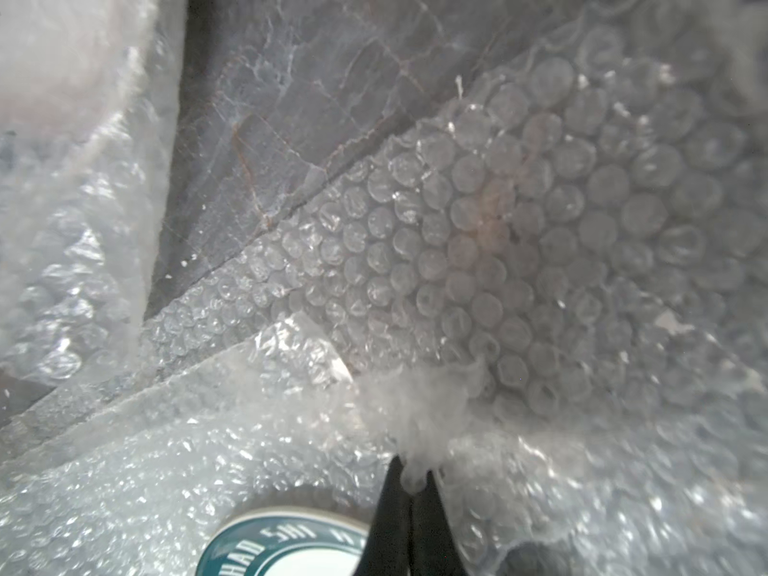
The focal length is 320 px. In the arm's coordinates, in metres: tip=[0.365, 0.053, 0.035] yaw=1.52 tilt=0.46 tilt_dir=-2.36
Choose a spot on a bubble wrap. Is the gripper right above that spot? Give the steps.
Bubble wrap: pixel (70, 178)
Where the gripper would land: (435, 438)
Gap right in the image ~ -0.126 m
Gap up in the image ~ 0.082 m
Image right, in the arm's axes = (cos(yaw), sin(yaw)) = (cos(1.52), sin(1.52)) = (0.051, 0.999)
Image up, in the arm's axes = (-sin(yaw), cos(yaw)) = (-0.999, 0.051)
Move = gap right * image right + gap up * image up = -0.126 * (0.051, 0.999) + 0.082 * (-0.999, 0.051) = (-0.088, -0.122) m
New position = tip + move = (0.365, 0.053) + (-0.088, -0.122) = (0.277, -0.069) m
Distance to move = sqrt((-0.088)**2 + (-0.122)**2) = 0.150 m
Lined up (within 0.02 m)? 0.150 >= 0.02, so no
